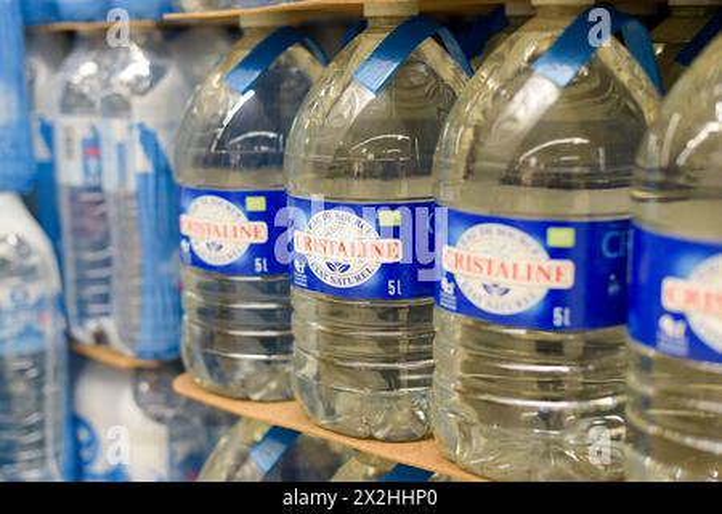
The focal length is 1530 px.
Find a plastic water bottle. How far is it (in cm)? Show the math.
Pixel: (244, 203)
Edge pixels: (231, 395), (251, 16)
Apparent size = √((251 − 231)² + (395 − 16)²) = 380 px
Physical size ≈ 32.7 cm
Distance from the camera = focal length × physical size / apparent size = 1530 × 32.7 / 380 = 131.7 cm
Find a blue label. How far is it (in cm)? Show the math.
Pixel: (535, 272)
Edge pixels: (442, 264), (624, 278)
Apparent size = √((624 − 442)² + (278 − 264)²) = 183 px
Physical size ≈ 12.4 cm
Distance from the camera = focal length × physical size / apparent size = 1530 × 12.4 / 183 = 103.7 cm
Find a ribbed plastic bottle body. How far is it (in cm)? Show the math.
Pixel: (520, 219)
Edge pixels: (523, 479), (552, 10)
Apparent size = √((552 − 523)² + (479 − 10)²) = 470 px
Physical size ≈ 33.0 cm
Distance from the camera = focal length × physical size / apparent size = 1530 × 33.0 / 470 = 107.4 cm
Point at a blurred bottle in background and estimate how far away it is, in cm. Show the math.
Pixel: (141, 191)
Edge pixels: (141, 28), (148, 358)
Apparent size = √((148 − 141)² + (358 − 28)²) = 330 px
Physical size ≈ 31.1 cm
Distance from the camera = focal length × physical size / apparent size = 1530 × 31.1 / 330 = 144.2 cm
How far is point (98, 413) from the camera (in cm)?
153.0
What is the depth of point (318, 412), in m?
1.225
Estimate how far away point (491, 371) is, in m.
1.101
